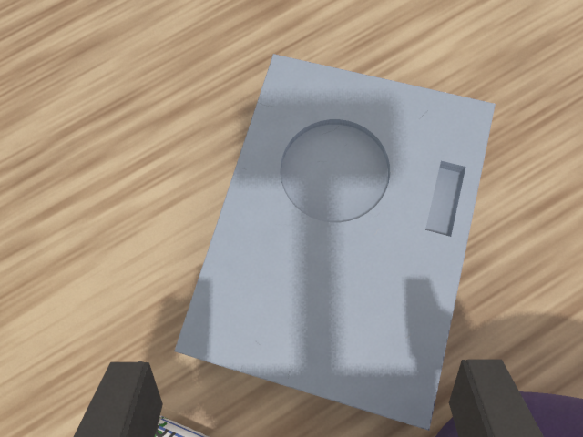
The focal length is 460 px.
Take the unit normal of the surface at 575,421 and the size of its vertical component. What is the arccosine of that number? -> Approx. 90 degrees.
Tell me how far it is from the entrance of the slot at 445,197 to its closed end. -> Approx. 1 centimeter.
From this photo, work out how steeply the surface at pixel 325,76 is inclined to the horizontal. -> Approx. 0 degrees.
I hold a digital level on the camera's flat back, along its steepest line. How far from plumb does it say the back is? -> Approx. 75 degrees.
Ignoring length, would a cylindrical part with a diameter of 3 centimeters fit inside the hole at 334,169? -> Yep.
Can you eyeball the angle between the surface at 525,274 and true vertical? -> Approx. 90 degrees.
